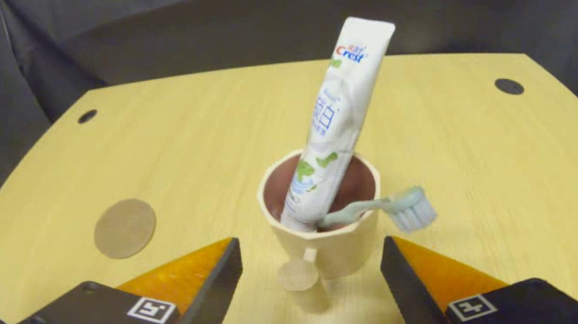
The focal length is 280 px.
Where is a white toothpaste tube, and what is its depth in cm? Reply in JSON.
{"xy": [365, 34], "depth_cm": 13.9}
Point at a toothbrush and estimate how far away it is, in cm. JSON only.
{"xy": [408, 208], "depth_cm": 8.2}
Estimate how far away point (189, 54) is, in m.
0.53
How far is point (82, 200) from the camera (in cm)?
28.8
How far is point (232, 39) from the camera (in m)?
0.50
